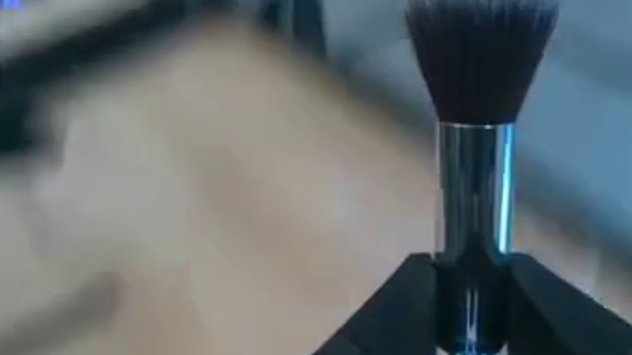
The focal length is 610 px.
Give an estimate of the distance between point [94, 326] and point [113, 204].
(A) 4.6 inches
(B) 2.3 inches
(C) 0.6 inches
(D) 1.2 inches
A
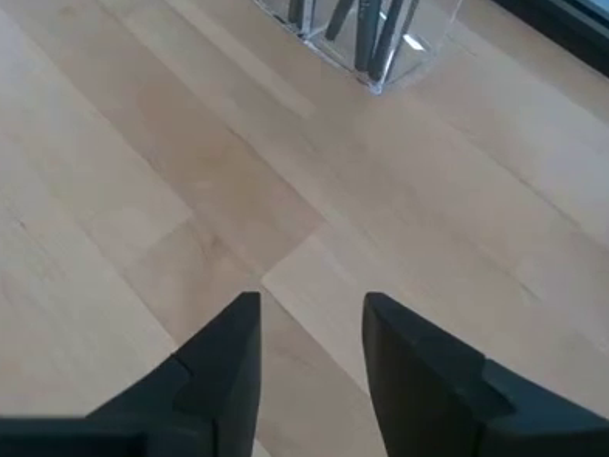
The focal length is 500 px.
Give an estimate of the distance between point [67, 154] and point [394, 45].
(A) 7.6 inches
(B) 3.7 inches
A
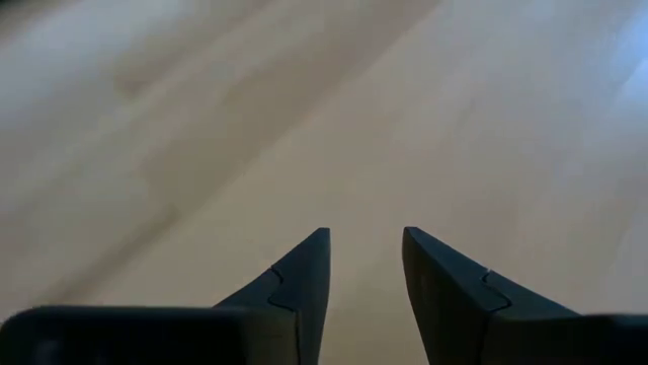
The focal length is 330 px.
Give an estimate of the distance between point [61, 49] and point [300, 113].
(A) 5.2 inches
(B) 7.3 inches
B
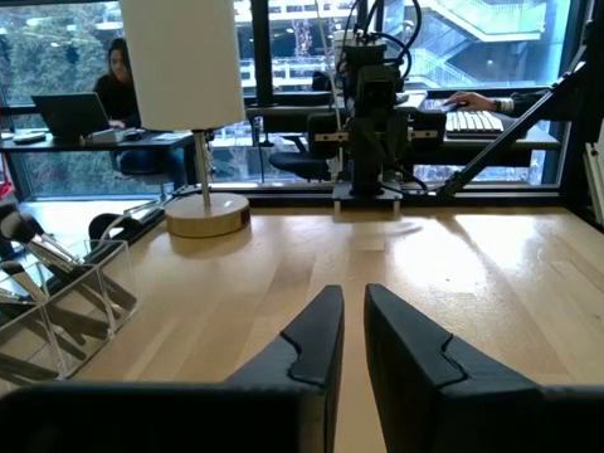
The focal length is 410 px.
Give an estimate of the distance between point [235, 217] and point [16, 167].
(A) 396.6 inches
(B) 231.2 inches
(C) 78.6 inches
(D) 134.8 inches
D
